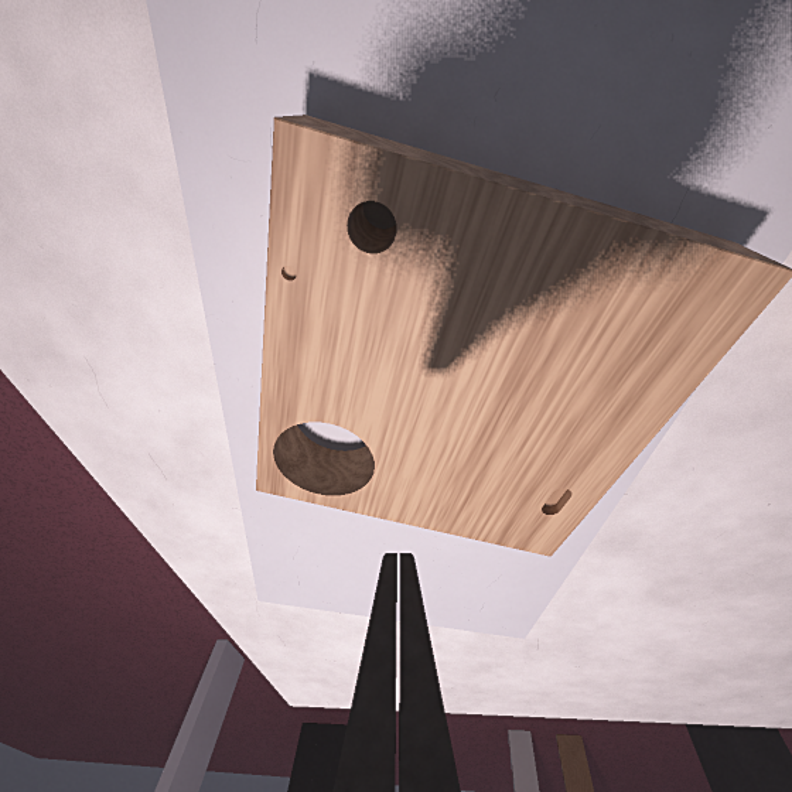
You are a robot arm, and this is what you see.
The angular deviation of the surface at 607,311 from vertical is 90°.
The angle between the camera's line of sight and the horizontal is 54°.
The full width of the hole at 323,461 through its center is 2 inches.
